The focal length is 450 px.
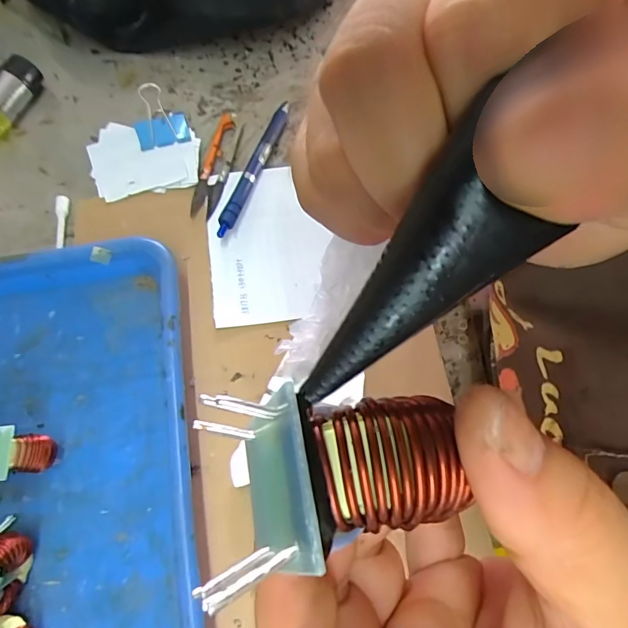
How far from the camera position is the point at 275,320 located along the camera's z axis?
1.064 feet

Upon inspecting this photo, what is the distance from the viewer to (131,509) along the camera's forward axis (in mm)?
278

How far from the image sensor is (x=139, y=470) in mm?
286

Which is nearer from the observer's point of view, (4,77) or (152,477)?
(152,477)

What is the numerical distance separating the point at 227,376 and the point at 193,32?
0.301 meters

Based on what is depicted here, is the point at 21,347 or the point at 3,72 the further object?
the point at 3,72

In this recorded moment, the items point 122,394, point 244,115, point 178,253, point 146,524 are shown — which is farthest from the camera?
point 244,115

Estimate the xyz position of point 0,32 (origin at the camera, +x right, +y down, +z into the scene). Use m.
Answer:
(-0.285, -0.256, 0.410)

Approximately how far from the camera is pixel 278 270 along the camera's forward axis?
338mm

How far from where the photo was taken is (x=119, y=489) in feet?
0.925

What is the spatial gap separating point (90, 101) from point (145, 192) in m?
0.117

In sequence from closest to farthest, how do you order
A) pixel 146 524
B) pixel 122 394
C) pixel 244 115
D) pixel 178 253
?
pixel 146 524 → pixel 122 394 → pixel 178 253 → pixel 244 115

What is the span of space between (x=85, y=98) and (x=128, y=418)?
0.286m

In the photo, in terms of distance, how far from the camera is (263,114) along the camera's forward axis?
0.393 m

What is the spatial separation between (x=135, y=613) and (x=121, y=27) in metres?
0.447

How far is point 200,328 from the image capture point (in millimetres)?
321

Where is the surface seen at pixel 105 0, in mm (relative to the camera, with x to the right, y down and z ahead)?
(-173, -260, 375)

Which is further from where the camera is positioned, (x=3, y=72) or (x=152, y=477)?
(x=3, y=72)

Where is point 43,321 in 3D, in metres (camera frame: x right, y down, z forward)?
(-0.190, 0.006, 0.318)

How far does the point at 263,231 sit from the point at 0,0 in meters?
0.349

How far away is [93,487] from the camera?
0.284m

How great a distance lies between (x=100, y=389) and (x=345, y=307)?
0.233 meters

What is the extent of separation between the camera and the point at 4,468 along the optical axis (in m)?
0.252
